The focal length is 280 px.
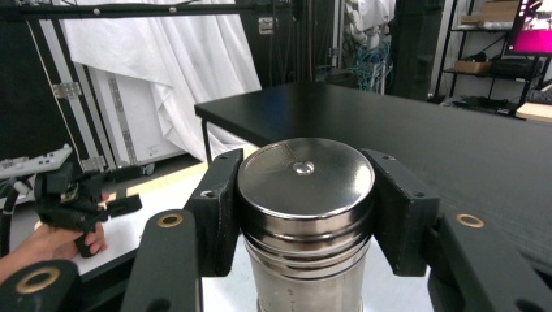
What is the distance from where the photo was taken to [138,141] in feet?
5.925

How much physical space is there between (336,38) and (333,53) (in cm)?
14.0

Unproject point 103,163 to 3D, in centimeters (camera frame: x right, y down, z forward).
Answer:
(-106.1, 5.0, 173.2)

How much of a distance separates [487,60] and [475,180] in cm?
315.9

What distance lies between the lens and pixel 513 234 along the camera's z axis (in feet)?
0.441

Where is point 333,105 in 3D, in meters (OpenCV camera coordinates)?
(0.069, -0.058, 0.336)

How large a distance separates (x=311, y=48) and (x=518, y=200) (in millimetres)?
1322

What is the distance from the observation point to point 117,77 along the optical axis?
161.6 cm

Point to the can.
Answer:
[306, 195]

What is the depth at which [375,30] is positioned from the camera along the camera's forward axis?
2265 mm

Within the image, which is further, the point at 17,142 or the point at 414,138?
the point at 17,142

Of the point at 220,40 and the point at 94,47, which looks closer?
the point at 94,47

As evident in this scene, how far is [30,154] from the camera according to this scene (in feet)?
5.095

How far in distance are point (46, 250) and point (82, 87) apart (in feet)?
4.896

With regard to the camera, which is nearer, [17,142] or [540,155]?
[540,155]

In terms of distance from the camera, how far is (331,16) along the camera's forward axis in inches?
93.65

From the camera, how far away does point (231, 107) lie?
1.143 ft

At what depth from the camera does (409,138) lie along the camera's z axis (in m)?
0.240
